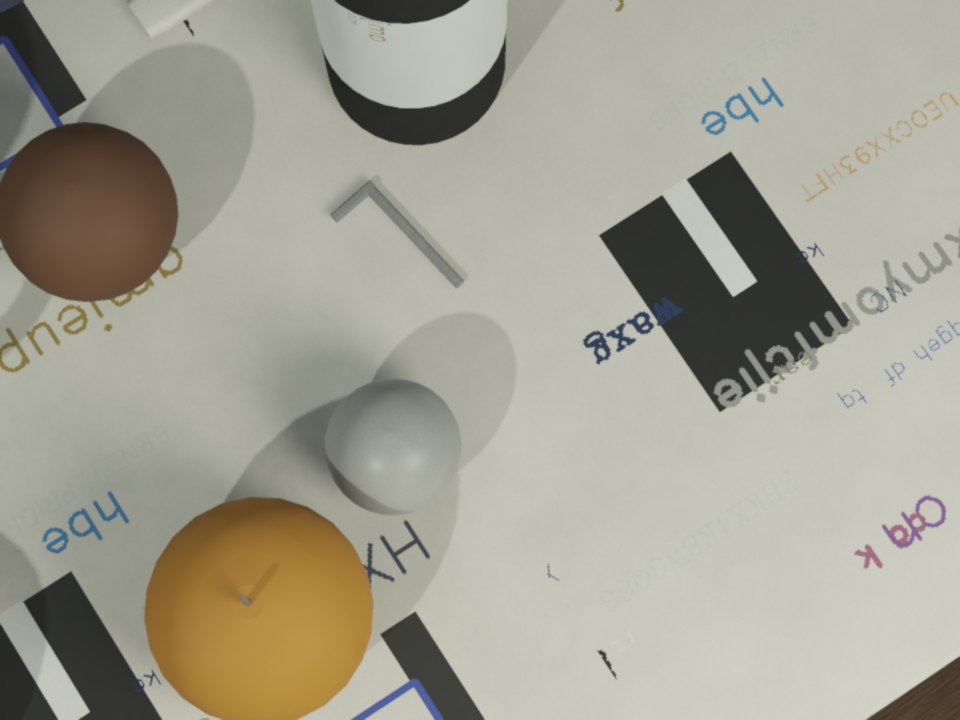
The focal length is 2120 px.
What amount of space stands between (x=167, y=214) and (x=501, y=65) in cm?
11.9

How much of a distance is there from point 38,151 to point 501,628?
207mm

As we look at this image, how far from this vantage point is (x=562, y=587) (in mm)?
676

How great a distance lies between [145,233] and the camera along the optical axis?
65.4 centimetres

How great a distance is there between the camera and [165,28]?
27.86 inches

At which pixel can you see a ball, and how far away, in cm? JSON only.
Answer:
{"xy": [393, 446], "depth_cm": 64.2}

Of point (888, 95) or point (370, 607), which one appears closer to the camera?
point (370, 607)

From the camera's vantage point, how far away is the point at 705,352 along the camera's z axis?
2.266ft

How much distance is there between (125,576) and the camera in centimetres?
67.7

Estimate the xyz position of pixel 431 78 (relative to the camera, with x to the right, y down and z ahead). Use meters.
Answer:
(-0.015, -0.085, 0.640)

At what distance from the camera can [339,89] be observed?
26.98 inches

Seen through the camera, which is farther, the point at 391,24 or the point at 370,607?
the point at 370,607

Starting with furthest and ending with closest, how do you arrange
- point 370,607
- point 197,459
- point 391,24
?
point 197,459 > point 370,607 > point 391,24

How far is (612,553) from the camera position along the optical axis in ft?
2.224

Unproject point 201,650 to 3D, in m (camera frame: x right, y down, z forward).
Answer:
(-0.081, 0.084, 0.614)

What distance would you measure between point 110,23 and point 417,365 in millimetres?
157

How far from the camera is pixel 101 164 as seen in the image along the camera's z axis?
64.7cm

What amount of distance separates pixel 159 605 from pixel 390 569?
8.5 cm
